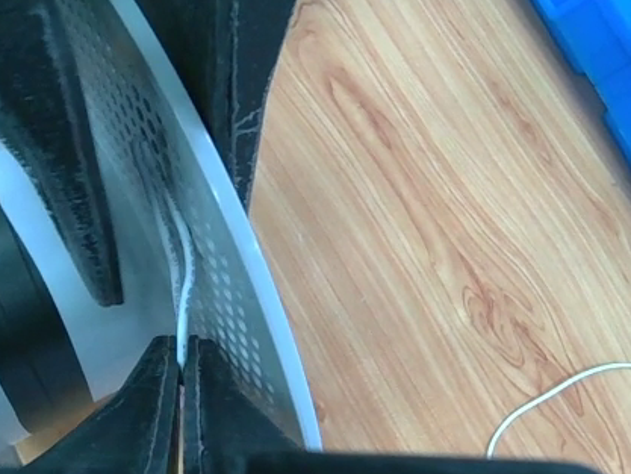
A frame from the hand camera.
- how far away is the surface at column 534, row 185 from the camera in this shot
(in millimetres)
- around 372 millimetres
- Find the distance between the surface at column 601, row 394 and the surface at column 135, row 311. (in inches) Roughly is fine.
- around 11 inches
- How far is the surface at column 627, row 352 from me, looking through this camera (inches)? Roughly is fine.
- around 14 inches
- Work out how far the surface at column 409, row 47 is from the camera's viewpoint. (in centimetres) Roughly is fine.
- around 37 centimetres
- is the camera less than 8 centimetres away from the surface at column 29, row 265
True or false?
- false
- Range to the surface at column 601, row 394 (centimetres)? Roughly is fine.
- around 35 centimetres
